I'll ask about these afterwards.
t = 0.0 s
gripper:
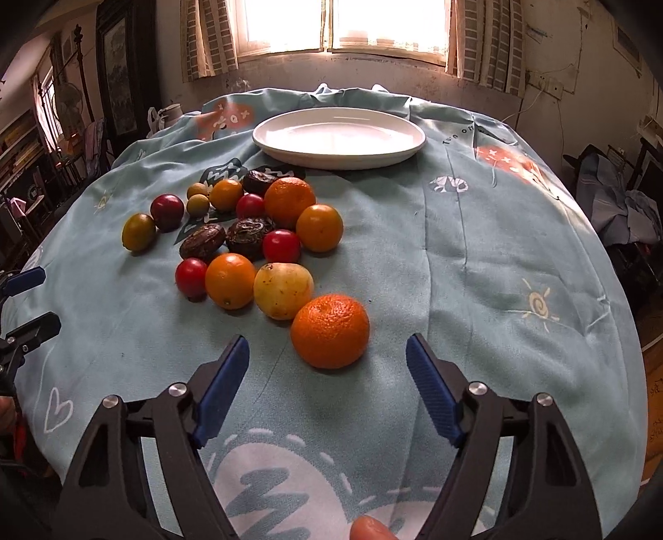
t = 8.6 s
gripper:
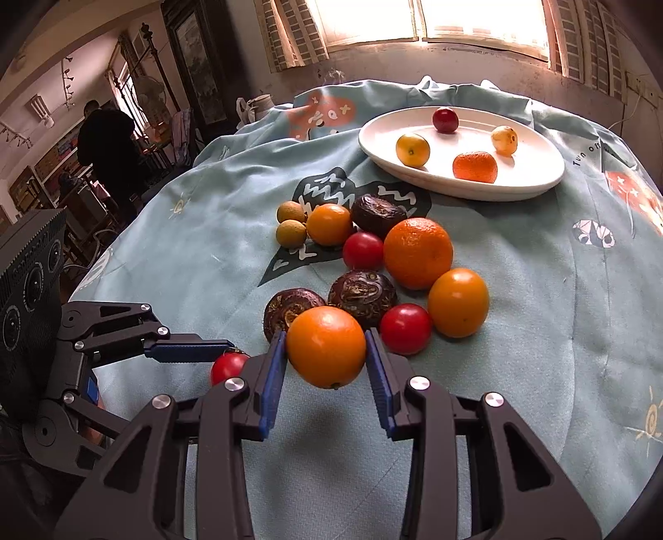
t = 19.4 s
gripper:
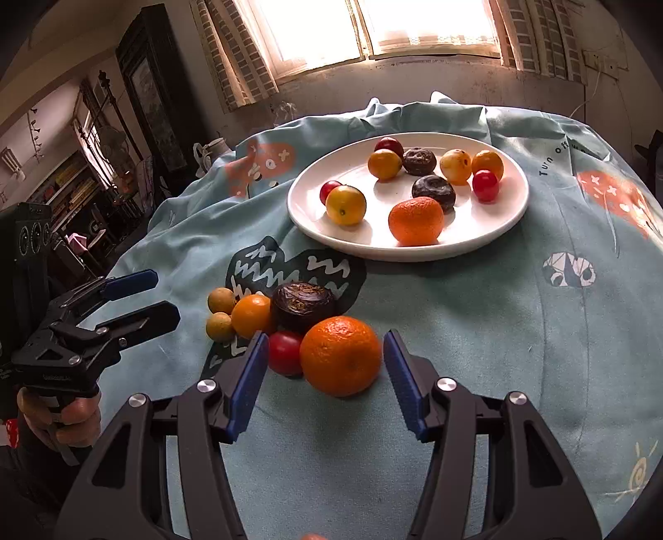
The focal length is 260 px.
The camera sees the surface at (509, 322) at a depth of 13.3cm.
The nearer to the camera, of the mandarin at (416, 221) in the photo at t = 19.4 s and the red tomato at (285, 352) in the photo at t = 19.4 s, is the red tomato.
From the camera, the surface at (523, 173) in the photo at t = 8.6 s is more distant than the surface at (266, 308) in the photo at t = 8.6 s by 5.3cm.
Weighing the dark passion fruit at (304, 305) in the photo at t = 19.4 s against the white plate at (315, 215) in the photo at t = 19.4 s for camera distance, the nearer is the dark passion fruit.
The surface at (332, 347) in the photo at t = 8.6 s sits 10.2cm from the camera.
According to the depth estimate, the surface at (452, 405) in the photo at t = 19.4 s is 6.4cm from the camera.
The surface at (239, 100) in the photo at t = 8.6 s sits 105.8cm from the camera.
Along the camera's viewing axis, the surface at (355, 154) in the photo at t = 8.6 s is 28.9cm out.
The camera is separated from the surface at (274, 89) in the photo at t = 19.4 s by 95.6cm.
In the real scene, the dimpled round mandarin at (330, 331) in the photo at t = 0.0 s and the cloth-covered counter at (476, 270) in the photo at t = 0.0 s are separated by 13.7cm, point to point.
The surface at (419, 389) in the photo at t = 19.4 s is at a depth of 7.5cm.
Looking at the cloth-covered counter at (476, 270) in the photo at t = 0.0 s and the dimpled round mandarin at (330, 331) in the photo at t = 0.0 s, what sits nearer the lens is the dimpled round mandarin.
